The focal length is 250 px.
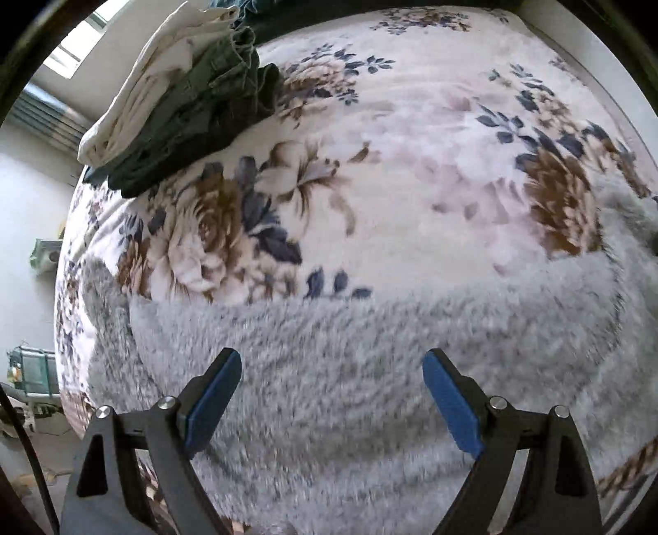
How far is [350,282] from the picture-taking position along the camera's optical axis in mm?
222

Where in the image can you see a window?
[78, 50]

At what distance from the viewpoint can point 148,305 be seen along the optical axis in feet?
0.935

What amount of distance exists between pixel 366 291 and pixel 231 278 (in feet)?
0.466

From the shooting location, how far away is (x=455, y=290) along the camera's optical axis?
0.643 feet

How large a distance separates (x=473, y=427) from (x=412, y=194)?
20.6 centimetres

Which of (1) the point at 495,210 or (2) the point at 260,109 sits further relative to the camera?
(2) the point at 260,109

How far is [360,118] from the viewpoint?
253mm

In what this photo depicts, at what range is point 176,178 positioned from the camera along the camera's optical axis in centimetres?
32.3

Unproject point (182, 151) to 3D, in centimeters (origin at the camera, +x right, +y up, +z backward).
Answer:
(-21.9, 18.7, -29.6)

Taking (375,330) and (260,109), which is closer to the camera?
(375,330)

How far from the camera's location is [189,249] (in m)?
0.283

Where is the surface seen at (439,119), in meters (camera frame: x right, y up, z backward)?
(0.124, 0.179, -0.228)

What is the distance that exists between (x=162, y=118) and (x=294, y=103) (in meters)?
0.190

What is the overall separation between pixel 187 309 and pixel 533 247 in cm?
37.5

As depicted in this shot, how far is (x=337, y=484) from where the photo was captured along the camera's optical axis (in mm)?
180

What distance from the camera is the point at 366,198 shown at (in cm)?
23.3
